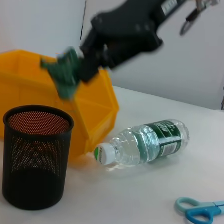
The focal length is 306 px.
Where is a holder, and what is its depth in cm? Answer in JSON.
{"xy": [37, 156], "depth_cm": 34.3}
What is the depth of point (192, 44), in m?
0.780
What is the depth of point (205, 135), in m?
0.635
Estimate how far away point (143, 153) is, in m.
0.465
